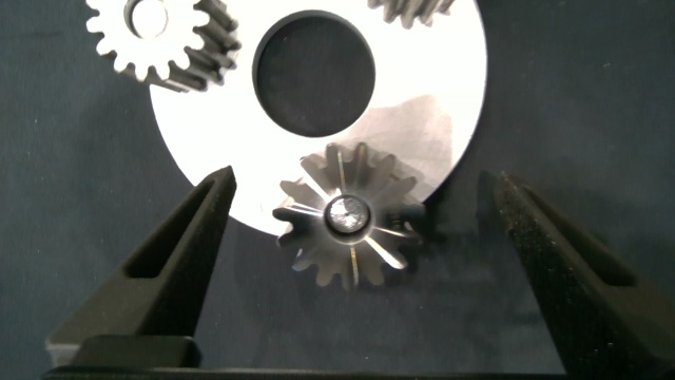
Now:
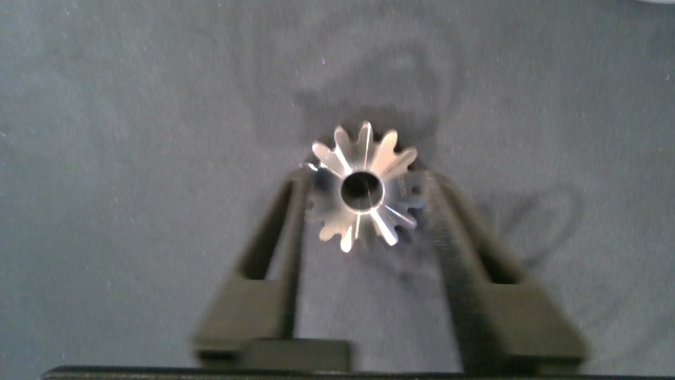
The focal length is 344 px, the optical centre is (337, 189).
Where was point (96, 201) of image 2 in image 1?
out of view
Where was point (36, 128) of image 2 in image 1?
out of view
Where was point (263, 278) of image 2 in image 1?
on the gripper
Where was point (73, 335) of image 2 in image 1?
out of view
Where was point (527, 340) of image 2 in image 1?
on the gripper
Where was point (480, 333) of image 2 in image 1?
on the gripper
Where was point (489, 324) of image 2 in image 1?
on the gripper
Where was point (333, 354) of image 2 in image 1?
on the gripper
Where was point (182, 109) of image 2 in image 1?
out of view
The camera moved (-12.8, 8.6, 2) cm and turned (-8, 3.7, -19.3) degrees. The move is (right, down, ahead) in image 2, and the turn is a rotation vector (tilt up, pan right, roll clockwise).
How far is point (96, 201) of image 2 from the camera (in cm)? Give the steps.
In image 1: out of view, so can't triangulate
Depth ≈ 16.9 cm
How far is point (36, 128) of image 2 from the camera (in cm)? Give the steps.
In image 1: out of view, so can't triangulate
Depth ≈ 16.1 cm
